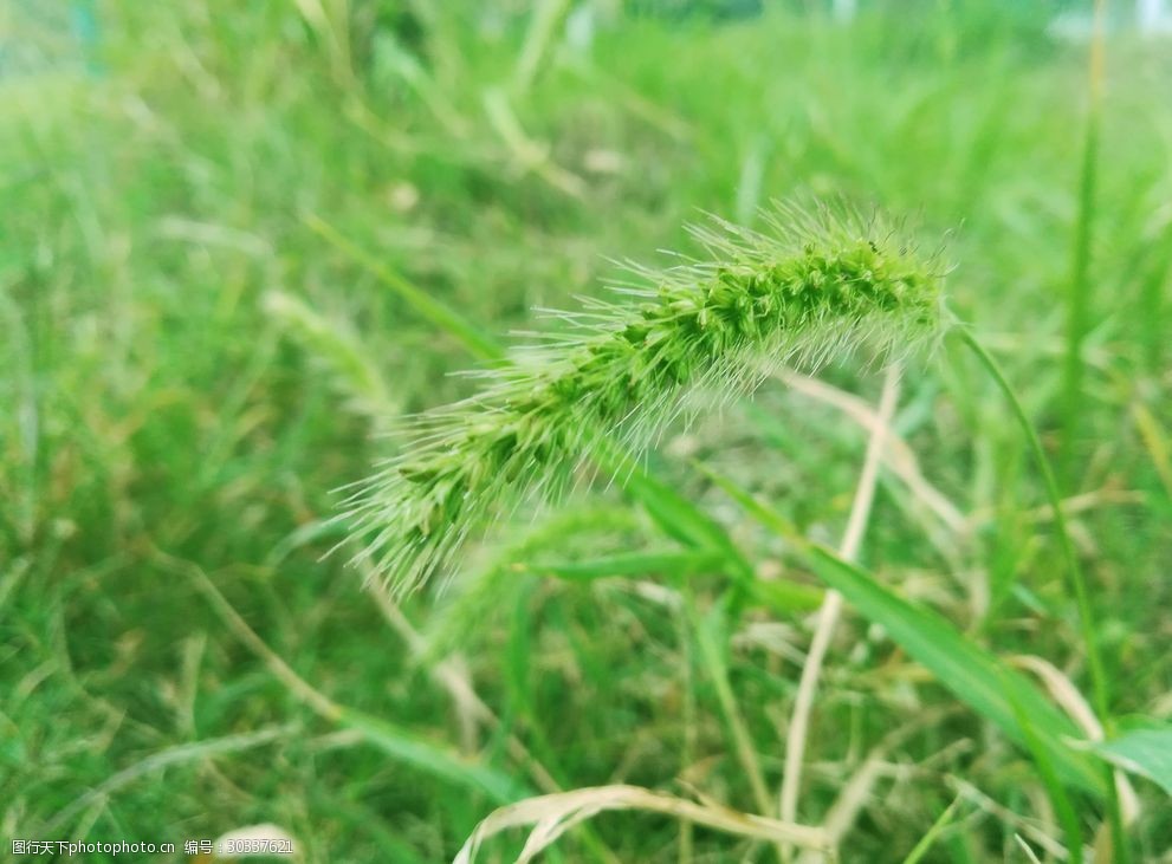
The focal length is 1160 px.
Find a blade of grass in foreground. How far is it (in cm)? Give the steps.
Pixel: (943, 653)
Opposite edges: (708, 468), (1106, 791)
Size in the image = √((1106 - 708)² + (791 - 468)²) = 513 px
Actual size ≈ 6.4 cm
Depth = focal length × actual size / size in the image = 1160 × 6.4 / 513 = 14.5 cm
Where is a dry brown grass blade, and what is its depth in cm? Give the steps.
Pixel: (891, 445)
Opposite edges: (784, 369), (966, 525)
Size in the image = √((966 - 784)² + (525 - 369)²) = 240 px
Actual size ≈ 4.2 cm
Depth = focal length × actual size / size in the image = 1160 × 4.2 / 240 = 20.3 cm
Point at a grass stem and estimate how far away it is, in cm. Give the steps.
Pixel: (833, 605)
Opposite edges: (787, 857), (893, 364)
Size in the image = √((893 - 787)² + (857 - 364)²) = 504 px
Actual size ≈ 7.4 cm
Depth = focal length × actual size / size in the image = 1160 × 7.4 / 504 = 17.0 cm
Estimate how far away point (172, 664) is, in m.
0.20
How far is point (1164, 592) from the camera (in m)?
0.19
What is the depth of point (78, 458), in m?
0.20
